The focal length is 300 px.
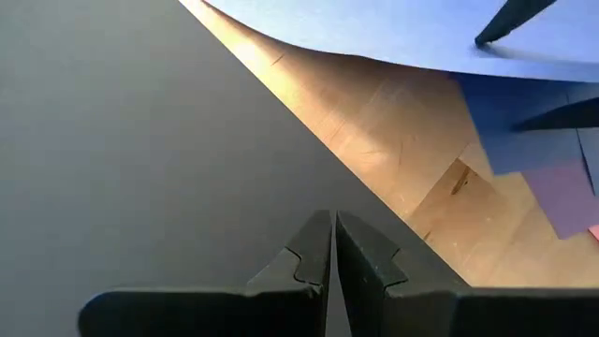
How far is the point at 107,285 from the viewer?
0.134 metres

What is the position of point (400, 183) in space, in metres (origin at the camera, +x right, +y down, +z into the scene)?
(0.051, 0.006, 0.156)

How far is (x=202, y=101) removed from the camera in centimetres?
16.2

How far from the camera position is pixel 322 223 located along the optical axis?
92 millimetres

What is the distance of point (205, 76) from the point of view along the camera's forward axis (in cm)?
16.6

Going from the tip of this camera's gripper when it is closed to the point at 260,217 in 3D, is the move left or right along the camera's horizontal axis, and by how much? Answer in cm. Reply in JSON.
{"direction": "left", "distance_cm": 3.0}

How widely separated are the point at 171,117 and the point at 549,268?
206 mm

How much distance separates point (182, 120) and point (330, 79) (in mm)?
83

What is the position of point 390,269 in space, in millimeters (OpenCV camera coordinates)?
(19, 21, 64)

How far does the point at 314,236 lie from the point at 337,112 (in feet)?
0.323

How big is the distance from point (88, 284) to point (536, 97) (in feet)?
0.835

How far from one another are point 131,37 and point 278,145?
105 millimetres

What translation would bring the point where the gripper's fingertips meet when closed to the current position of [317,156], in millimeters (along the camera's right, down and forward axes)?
(-2, -26, 48)

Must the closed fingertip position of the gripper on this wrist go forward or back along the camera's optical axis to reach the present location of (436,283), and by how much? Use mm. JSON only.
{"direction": "back", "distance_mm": 51}

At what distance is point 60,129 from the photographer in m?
0.153

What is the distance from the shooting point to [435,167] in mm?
160

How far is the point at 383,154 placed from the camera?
160mm

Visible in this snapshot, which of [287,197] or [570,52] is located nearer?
[287,197]

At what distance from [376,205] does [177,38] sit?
144 millimetres

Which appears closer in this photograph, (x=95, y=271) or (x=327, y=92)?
(x=95, y=271)

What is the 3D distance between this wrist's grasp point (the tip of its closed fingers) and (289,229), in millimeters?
41

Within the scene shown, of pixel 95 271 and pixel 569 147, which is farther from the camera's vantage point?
pixel 569 147

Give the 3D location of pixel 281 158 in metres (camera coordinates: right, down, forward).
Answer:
(-0.010, -0.006, 0.156)

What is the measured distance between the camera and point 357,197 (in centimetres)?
15.3

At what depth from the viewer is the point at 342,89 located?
0.555 feet
